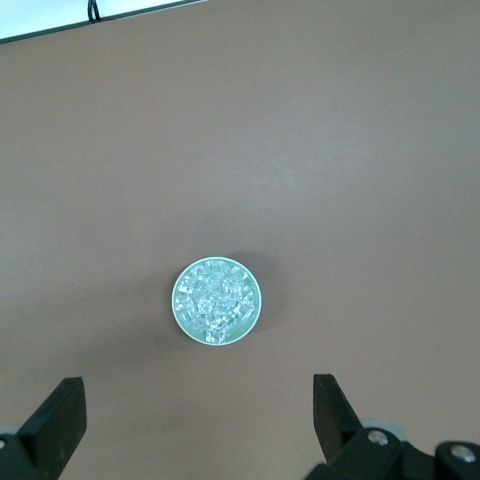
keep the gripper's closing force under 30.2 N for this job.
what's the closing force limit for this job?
30.2 N
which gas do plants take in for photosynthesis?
carbon dioxide
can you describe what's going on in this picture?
a small round pale green container full of clear, shiny pieces sits on a plain brownish surface. two black gripper fingers reach in from the bottom corners, and a bright strip with a dark loop shows at the top left. nothing is being held right now.
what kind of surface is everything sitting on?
it's a smooth, plain brownish-grey surface.
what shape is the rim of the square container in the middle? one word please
round
Would the hand remain short of the bowl at (216, 301) following a 0.2 m forward move along its axis? Return a boolean.
True
